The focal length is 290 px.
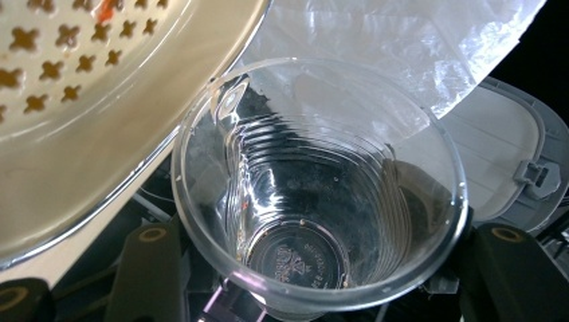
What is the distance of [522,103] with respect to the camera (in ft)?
1.159

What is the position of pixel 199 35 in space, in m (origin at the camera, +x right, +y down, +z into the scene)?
(-0.037, -0.055, 0.127)

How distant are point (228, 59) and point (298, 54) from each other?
0.335 ft

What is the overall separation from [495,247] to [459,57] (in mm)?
149

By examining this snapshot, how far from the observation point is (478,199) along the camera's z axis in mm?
332

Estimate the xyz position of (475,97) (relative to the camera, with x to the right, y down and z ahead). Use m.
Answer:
(0.246, -0.082, 0.372)

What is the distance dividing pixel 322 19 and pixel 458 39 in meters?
0.080

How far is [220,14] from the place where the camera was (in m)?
0.125

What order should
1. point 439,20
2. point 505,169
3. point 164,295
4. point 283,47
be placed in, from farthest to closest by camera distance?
point 505,169
point 283,47
point 439,20
point 164,295

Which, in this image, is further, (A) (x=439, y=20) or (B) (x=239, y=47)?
(A) (x=439, y=20)

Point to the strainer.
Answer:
[101, 101]

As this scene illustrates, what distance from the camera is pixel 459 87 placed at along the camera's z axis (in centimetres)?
18.1

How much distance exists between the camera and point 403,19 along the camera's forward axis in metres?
0.166

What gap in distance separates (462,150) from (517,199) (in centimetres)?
7.7

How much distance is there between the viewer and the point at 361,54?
7.11 inches

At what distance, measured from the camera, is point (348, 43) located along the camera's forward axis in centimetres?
18.0

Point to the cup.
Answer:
(316, 201)

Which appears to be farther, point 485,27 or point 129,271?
point 485,27

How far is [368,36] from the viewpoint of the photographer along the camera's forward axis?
0.568 ft
